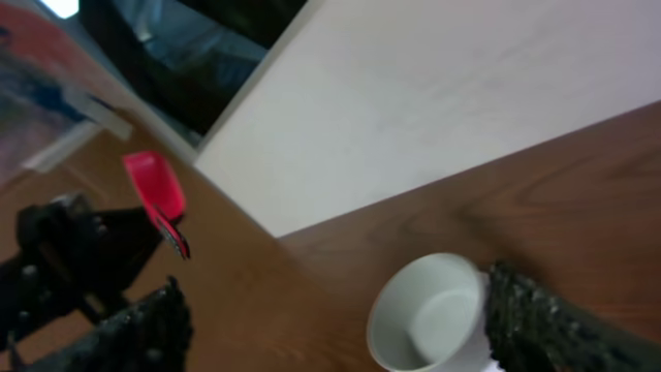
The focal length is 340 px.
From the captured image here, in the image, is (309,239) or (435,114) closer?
(435,114)

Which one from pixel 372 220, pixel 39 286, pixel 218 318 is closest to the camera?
pixel 39 286

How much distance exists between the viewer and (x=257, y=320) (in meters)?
0.753

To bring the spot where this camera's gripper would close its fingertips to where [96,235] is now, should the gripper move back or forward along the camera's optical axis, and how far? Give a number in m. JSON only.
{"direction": "forward", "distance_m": 0.158}

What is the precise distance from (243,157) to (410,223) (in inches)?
19.04

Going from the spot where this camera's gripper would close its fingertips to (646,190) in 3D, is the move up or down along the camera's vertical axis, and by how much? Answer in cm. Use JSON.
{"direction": "up", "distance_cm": 2.9}

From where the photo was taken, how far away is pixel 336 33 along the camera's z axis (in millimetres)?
518

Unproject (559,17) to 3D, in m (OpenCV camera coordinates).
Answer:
(0.265, -0.191, 0.378)

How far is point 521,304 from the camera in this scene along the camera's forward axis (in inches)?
2.93

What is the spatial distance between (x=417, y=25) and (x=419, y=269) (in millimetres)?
324

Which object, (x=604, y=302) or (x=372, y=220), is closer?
(x=604, y=302)

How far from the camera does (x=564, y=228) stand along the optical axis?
355 millimetres

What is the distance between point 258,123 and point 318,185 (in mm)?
199

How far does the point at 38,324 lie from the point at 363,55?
491 millimetres

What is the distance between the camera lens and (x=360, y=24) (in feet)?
1.611

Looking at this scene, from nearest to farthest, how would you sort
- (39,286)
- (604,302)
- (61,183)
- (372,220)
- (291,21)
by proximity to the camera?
(39,286) < (604,302) < (291,21) < (372,220) < (61,183)

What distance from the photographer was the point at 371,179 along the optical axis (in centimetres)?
70.1

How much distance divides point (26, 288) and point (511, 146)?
57.9cm

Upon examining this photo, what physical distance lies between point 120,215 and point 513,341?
1.000 ft

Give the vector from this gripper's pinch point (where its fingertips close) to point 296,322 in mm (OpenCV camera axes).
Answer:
(-56, 222, 524)

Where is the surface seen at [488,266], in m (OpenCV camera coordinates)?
(0.190, 0.097, 0.394)

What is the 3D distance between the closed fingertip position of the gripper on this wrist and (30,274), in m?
0.248

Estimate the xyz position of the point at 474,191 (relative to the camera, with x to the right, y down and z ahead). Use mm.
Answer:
(227, 12, 515)

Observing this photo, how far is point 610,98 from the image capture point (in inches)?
16.02

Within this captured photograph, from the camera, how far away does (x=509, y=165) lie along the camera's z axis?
0.499 meters

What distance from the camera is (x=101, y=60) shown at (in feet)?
3.010

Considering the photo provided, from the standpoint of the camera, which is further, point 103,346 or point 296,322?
point 296,322
